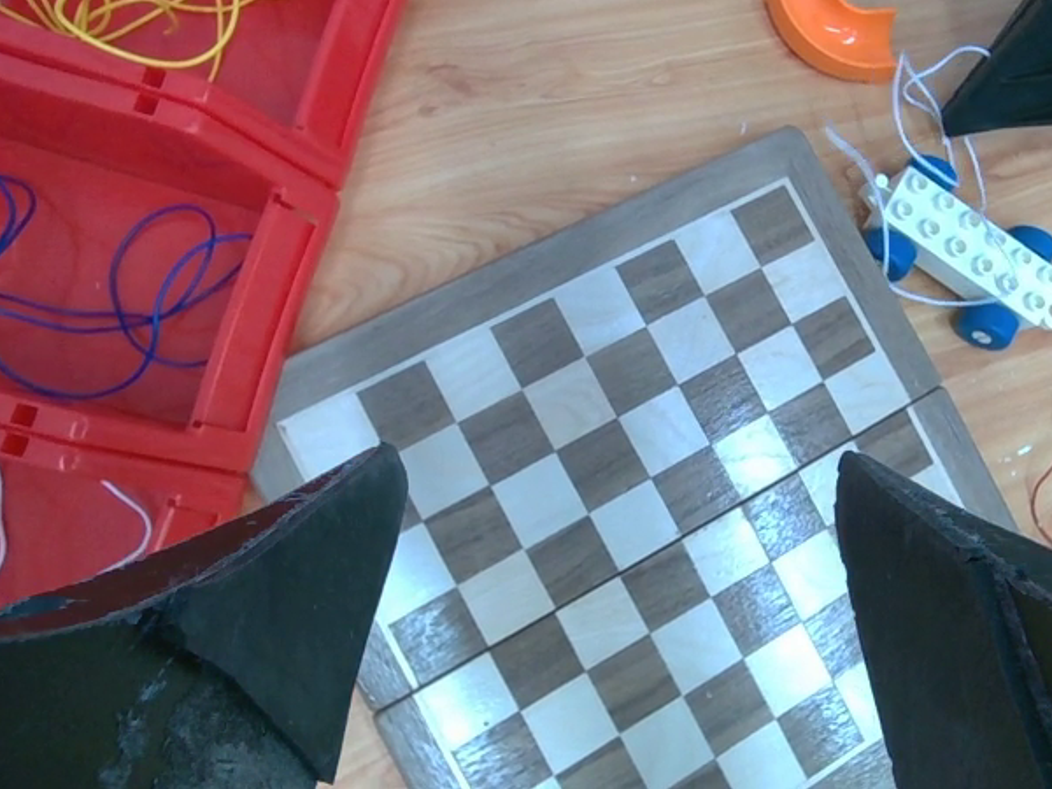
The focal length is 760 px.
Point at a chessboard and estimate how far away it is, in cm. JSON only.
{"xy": [621, 393], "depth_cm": 33.1}
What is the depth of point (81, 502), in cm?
30.8
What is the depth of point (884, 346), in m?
0.355
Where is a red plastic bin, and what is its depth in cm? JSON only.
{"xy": [58, 130], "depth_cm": 29.4}
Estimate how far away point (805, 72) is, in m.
0.393
